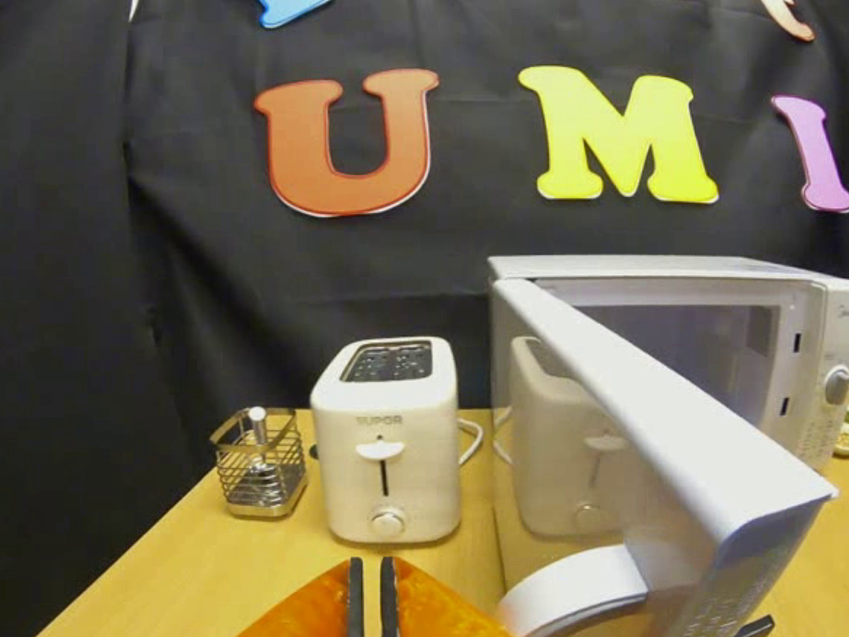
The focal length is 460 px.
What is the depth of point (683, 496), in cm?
8.6
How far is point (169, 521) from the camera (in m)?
0.417
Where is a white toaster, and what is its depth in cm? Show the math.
Position in the image: (386, 433)
Endpoints: (316, 443), (458, 438)
Size in the image = √((458 - 316)² + (443 - 438)²) = 142 px
Real size ≈ 10.9 cm
Distance from the camera = focal length × real size / size in the image = 460 × 10.9 / 142 = 35.3 cm
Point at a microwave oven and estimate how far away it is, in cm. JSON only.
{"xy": [664, 513], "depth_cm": 9.5}
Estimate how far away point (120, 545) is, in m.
0.654
